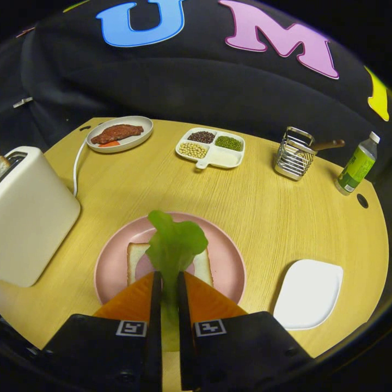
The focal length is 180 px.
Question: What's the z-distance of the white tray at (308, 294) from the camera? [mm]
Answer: 202 mm

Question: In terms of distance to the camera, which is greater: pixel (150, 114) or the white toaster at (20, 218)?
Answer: pixel (150, 114)

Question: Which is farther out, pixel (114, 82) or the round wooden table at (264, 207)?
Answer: pixel (114, 82)

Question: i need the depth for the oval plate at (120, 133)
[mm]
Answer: 456 mm

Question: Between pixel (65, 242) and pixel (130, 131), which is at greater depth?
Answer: pixel (130, 131)

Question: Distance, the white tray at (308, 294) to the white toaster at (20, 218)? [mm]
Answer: 440 mm

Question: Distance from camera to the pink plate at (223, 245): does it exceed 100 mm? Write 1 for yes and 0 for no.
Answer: 1

